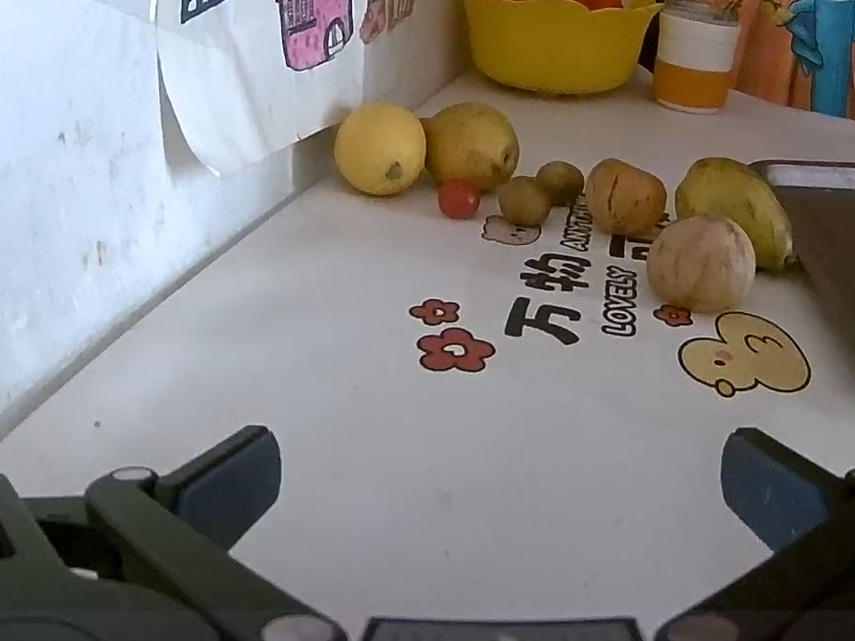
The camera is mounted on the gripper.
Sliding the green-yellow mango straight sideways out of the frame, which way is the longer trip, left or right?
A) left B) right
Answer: A
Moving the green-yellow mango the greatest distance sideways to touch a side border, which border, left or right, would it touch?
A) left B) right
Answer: A
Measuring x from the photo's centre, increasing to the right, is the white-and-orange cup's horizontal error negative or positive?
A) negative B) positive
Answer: B
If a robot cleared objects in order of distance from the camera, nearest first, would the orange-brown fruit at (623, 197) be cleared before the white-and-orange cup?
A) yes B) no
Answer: A
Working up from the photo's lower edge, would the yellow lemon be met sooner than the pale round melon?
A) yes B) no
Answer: B
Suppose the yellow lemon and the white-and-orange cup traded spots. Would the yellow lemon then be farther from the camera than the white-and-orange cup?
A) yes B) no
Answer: A
